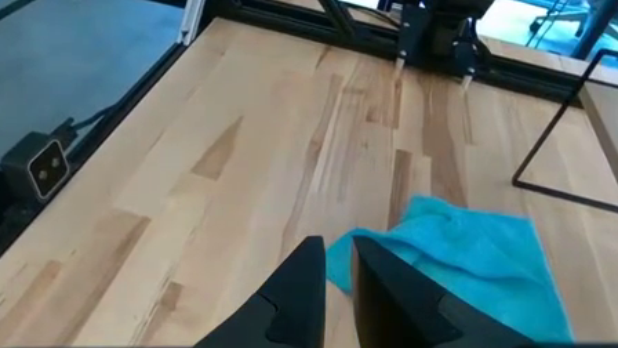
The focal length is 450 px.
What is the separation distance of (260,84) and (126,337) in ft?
1.248

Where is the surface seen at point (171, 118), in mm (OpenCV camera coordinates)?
(-165, -67, 535)

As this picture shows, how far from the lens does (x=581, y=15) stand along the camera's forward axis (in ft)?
10.179

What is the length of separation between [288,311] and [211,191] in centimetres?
40.3

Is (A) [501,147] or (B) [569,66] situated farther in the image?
(B) [569,66]

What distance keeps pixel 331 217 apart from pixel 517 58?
54.5 cm

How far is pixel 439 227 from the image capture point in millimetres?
435

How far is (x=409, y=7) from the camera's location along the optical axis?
0.792 m

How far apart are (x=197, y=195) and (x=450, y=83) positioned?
44.8 cm

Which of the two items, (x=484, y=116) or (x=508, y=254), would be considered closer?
(x=508, y=254)

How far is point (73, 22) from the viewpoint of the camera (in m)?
2.386

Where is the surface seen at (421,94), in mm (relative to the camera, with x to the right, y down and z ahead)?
(166, -117, 666)

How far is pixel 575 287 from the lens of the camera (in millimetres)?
445

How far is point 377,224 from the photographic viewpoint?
0.463 m

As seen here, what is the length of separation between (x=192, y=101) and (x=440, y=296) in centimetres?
53.1

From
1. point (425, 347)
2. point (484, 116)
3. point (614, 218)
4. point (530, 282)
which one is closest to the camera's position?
point (425, 347)

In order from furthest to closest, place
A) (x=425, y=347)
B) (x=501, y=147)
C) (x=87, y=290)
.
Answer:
(x=501, y=147)
(x=87, y=290)
(x=425, y=347)

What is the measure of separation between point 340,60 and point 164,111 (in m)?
0.295

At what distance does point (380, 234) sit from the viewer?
425mm

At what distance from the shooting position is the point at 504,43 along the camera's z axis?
33.01 inches

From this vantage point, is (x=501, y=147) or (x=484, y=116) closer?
(x=501, y=147)

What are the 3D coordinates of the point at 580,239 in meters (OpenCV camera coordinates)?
(0.298, 0.072, 0.496)

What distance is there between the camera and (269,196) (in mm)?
466
